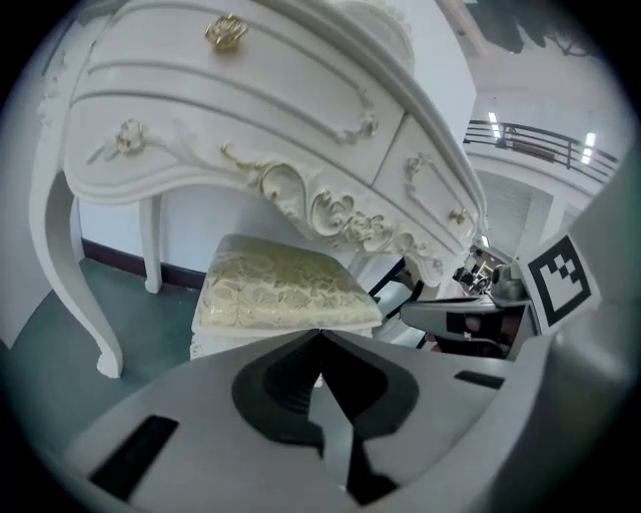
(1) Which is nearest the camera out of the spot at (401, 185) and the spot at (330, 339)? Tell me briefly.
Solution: That's the spot at (330, 339).
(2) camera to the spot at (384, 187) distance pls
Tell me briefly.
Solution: The depth is 18.1 centimetres.
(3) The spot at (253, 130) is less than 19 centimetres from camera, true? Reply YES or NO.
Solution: YES
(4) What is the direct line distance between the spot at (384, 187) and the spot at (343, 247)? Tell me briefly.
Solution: It comes to 9.8 centimetres.
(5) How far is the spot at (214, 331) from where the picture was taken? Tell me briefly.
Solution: 14.9 centimetres.
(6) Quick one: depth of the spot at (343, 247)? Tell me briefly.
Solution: Roughly 20.2 centimetres from the viewpoint.
